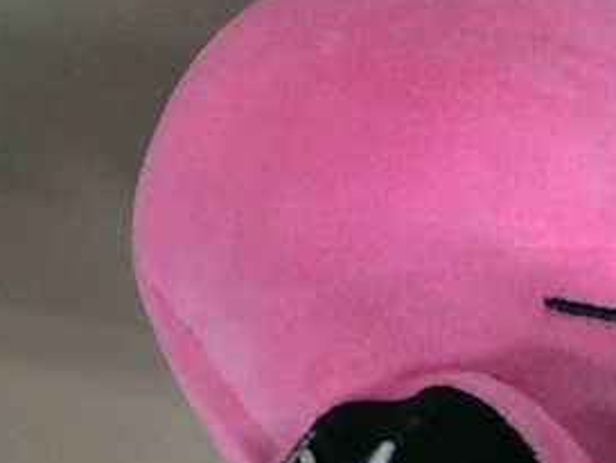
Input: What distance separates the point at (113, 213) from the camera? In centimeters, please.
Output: 29.9 cm
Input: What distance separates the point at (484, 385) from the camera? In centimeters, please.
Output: 15.0 cm
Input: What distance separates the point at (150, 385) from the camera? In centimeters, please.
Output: 33.7 cm
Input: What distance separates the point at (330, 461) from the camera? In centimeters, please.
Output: 14.6 cm
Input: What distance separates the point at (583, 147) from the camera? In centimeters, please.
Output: 17.1 cm
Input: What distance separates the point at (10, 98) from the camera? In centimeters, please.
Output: 28.3 cm
